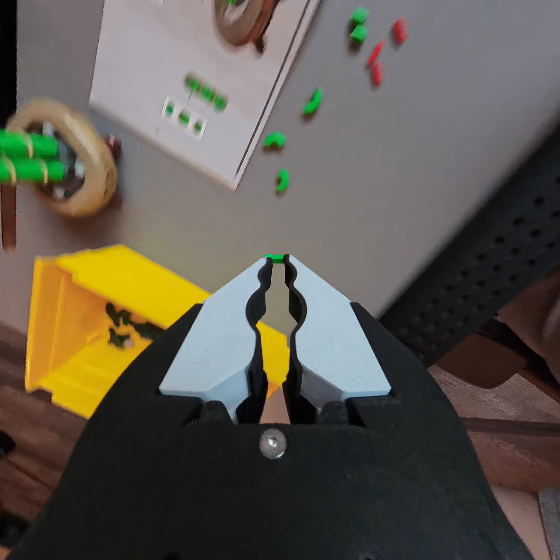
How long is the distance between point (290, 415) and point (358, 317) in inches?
13.71

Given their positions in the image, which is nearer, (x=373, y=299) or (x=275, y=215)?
(x=275, y=215)

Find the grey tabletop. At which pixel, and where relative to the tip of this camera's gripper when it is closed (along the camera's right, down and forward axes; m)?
[379,187], offset (0.108, -0.085, 0.102)

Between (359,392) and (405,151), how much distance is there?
260 millimetres

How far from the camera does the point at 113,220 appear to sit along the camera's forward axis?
306mm

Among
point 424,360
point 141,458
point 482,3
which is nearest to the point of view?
point 141,458

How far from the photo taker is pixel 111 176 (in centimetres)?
24.5

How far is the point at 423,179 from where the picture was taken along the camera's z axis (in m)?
0.246

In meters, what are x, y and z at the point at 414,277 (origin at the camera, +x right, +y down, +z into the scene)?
(0.167, -0.003, 0.291)

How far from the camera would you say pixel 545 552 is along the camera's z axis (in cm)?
27.5

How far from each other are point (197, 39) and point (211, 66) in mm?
22

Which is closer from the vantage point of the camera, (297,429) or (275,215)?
(297,429)

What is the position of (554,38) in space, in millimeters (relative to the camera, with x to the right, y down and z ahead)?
(225, -198, 193)

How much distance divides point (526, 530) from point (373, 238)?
0.431m

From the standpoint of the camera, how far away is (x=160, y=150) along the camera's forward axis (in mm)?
264

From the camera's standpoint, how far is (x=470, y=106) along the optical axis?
0.217m

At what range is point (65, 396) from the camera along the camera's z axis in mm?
320

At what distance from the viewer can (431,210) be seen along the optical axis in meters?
0.258
